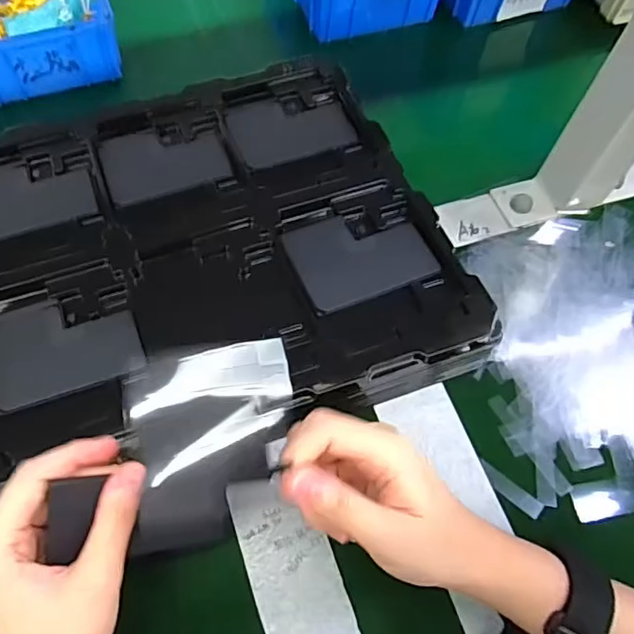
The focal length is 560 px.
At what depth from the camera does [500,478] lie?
362 millimetres

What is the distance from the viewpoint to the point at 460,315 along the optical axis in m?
0.36

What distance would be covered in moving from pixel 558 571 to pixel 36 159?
42.8 centimetres

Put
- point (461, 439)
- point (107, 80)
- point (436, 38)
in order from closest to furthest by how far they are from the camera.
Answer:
1. point (461, 439)
2. point (107, 80)
3. point (436, 38)

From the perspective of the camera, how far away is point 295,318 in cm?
35.5

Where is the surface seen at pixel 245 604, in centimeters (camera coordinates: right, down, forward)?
(-4.2, 16.5, 31.2)

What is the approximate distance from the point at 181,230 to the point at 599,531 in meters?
0.33

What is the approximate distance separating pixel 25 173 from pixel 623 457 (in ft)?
1.50

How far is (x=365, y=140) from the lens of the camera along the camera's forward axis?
0.43m

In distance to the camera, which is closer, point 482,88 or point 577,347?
point 577,347

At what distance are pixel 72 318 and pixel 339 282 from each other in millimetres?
173

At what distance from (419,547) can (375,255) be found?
0.19 m

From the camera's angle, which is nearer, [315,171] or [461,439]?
[461,439]

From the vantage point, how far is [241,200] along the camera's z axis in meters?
0.40

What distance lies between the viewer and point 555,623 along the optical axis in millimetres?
271

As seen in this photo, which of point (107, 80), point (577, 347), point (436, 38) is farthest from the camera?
point (436, 38)

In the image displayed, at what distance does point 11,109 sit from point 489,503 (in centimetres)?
51.3

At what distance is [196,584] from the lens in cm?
31.3

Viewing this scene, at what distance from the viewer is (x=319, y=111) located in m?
0.45

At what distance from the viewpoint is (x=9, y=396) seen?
0.31 metres

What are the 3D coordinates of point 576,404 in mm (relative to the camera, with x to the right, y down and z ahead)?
(171, 59, 390)

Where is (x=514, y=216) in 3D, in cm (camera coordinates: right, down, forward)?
(15.6, -8.0, 46.6)
